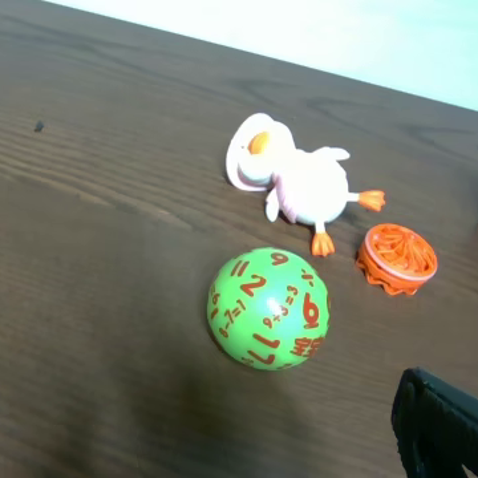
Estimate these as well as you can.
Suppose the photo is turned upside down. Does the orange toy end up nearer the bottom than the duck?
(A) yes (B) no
(B)
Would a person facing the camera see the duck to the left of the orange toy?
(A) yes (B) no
(B)
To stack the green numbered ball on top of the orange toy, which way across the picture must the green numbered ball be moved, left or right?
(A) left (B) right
(B)
